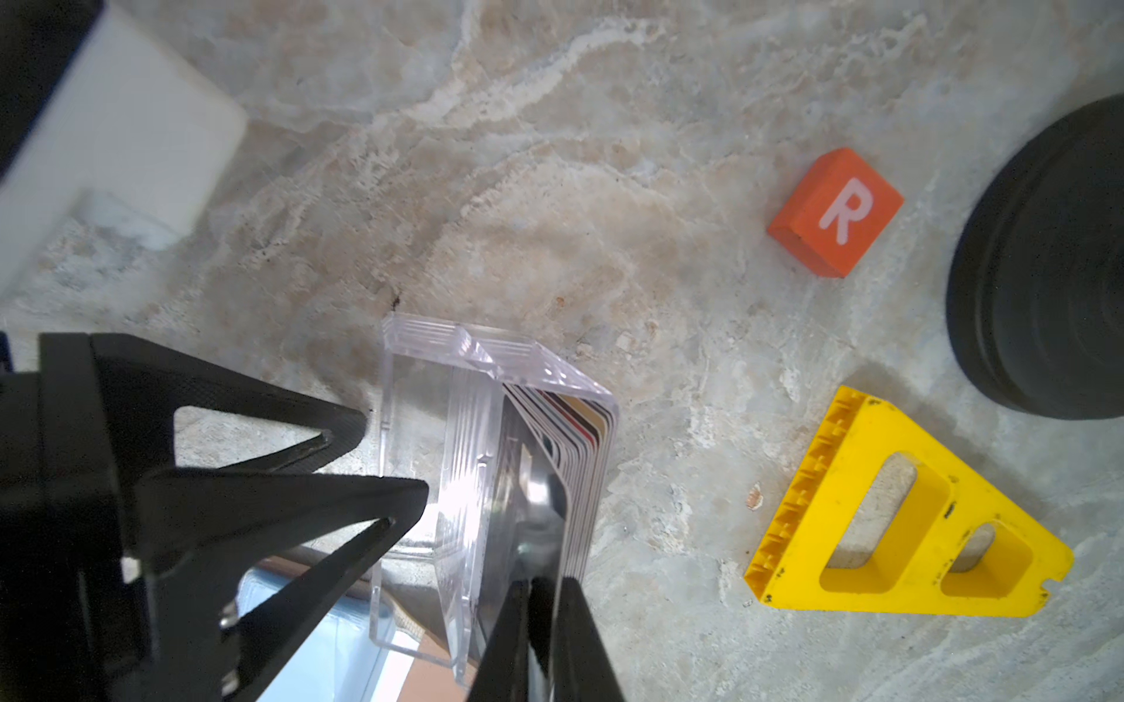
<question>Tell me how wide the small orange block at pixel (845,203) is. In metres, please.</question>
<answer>approx. 0.032 m</answer>
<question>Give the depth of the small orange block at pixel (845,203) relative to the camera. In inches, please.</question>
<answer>approx. 5.4 in</answer>
